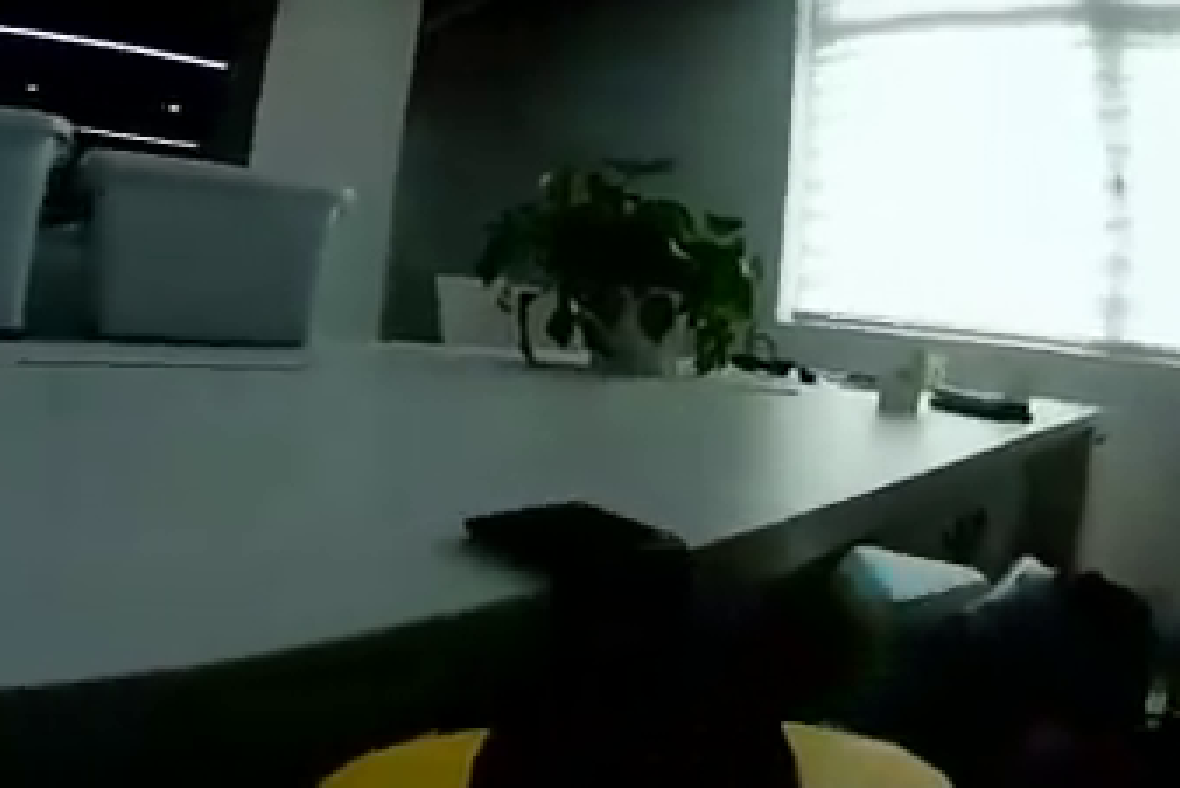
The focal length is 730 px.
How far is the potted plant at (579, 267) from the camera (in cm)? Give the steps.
Real size ≈ 41.8 cm
Endpoints: (477, 267), (754, 267)
Size in the image = 754 − 477 = 277 px
Distance = focal length × real size / size in the image = 730 × 41.8 / 277 = 110.2 cm
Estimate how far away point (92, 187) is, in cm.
74.5
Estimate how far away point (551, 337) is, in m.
1.183
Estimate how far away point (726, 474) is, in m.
0.363
